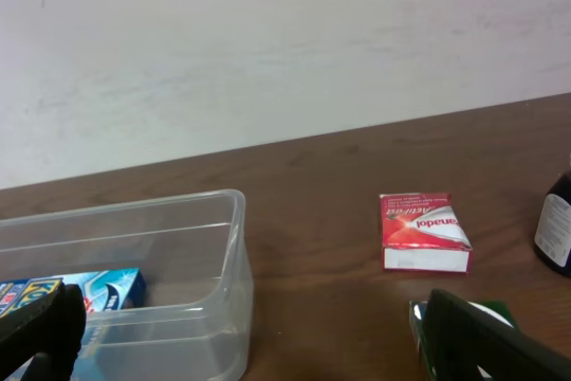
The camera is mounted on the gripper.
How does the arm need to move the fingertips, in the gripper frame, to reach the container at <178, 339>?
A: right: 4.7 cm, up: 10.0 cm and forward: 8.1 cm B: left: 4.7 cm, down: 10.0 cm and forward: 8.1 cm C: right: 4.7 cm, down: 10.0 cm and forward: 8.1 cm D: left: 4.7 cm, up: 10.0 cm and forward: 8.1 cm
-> B: left: 4.7 cm, down: 10.0 cm and forward: 8.1 cm
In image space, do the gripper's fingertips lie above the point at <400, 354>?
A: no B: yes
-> B: yes
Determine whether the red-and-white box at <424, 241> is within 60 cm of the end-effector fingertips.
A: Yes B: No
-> A: Yes
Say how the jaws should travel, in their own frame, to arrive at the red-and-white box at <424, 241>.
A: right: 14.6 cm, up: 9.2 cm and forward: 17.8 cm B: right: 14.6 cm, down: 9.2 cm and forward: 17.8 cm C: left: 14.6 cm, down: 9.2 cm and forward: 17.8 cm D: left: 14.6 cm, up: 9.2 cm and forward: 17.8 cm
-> B: right: 14.6 cm, down: 9.2 cm and forward: 17.8 cm
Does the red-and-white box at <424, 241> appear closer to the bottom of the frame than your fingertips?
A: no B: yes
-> A: no
